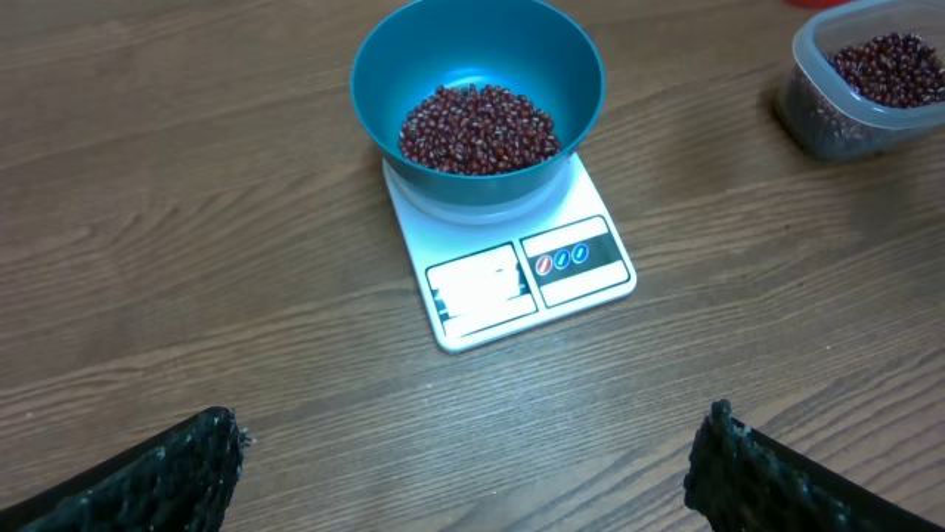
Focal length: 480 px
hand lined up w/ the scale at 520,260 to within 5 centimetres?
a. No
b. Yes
a
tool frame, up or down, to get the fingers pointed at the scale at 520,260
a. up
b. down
b
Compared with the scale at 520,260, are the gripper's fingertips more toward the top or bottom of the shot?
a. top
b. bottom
b
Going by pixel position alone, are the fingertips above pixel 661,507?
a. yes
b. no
a
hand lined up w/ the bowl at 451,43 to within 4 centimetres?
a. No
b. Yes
a
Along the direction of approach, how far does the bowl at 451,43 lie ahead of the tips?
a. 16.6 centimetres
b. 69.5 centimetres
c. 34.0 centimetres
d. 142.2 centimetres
c
